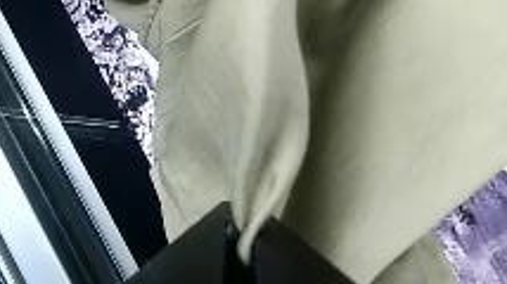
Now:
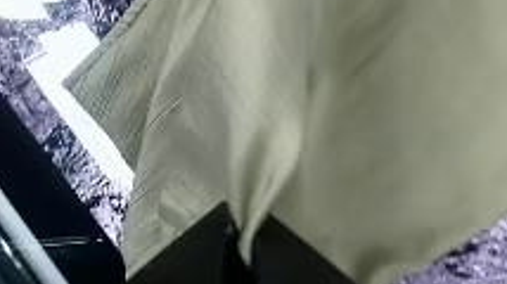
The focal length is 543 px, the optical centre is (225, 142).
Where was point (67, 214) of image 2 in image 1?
[86, 93]
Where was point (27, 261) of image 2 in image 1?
[42, 133]
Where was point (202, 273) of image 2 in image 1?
on the gripper
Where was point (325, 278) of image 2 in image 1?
on the gripper
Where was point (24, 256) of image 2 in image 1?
[40, 128]
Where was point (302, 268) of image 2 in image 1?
on the gripper
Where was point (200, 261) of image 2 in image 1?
on the gripper
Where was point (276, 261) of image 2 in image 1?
on the gripper
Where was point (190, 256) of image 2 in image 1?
on the gripper
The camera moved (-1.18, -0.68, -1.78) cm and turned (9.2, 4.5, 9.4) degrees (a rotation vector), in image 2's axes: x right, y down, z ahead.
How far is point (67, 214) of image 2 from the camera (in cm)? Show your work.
In image 1: (86, 93)
Lens distortion: small
With the camera's turn undone = (86, 93) rotated by (-9.2, -4.5, -9.4) degrees = (40, 207)
Disparity in x = 40 - 67 = -27 px
Pixels from centre = 40 - 225 = -185 px
Depth = (focal length · move right - pixels from centre · move ahead) / disparity = (543 · (-1.18) - (-185) · (-1.78)) / (-27) = (-640.74 - 329.3) / (-27) = -970.04 / (-27) = 35.9 cm
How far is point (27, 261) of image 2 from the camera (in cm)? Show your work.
In image 1: (42, 133)
Lens distortion: small
With the camera's turn undone = (42, 133) rotated by (-9.2, -4.5, -9.4) degrees = (-2, 257)
Disparity in x = -2 - 27 = -29 px
Pixels from centre = -2 - 225 = -227 px
Depth = (focal length · move right - pixels from centre · move ahead) / disparity = (543 · (-1.18) - (-227) · (-1.78)) / (-29) = (-640.74 - 404.06) / (-29) = -1044.8 / (-29) = 36.0 cm
